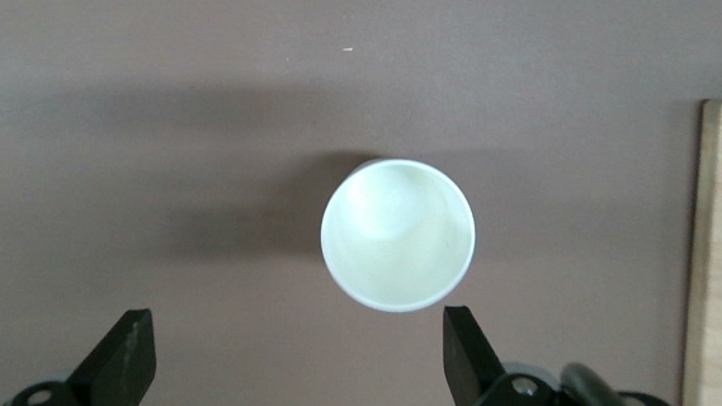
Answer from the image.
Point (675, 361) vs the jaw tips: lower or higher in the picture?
lower

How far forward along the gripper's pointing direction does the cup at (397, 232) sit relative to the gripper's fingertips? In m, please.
0.151 m

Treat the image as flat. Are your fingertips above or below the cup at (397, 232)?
below

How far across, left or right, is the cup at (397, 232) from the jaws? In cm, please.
right 5.5 cm

